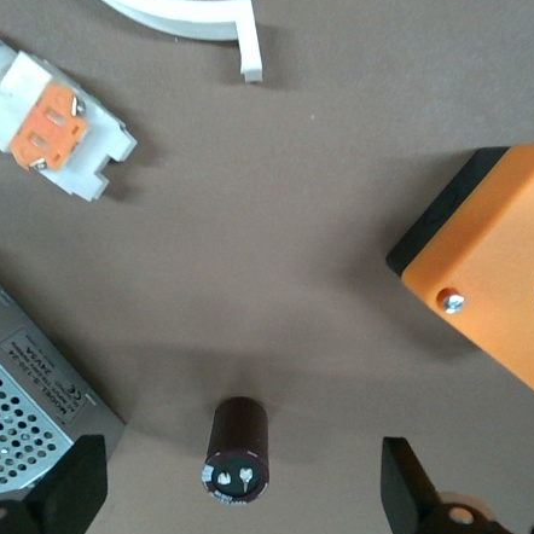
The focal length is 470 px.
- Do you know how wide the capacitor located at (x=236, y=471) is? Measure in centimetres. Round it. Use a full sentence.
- The width of the capacitor located at (x=236, y=471) is 3 centimeters.
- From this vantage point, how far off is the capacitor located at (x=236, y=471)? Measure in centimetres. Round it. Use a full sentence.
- The camera sees the capacitor located at (x=236, y=471) at a depth of 20 centimeters.
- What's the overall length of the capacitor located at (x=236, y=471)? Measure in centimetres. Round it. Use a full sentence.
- The physical length of the capacitor located at (x=236, y=471) comes to roughly 5 centimeters.
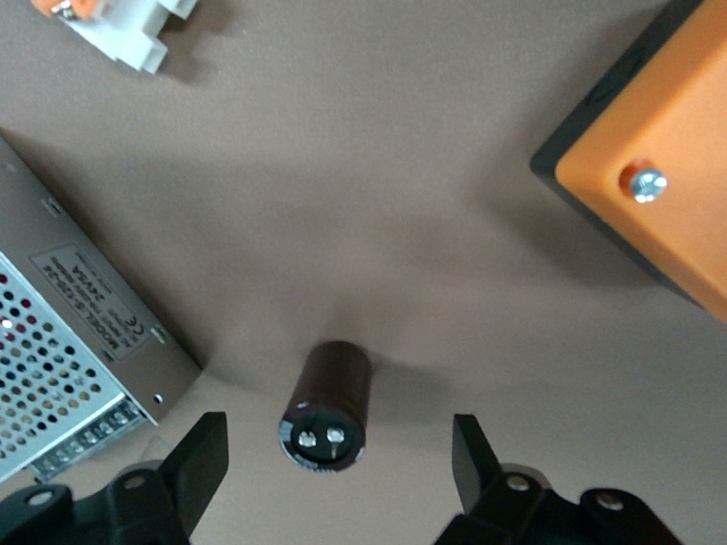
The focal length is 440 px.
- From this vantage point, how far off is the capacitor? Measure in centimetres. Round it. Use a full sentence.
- The camera sees the capacitor at a depth of 15 centimeters.
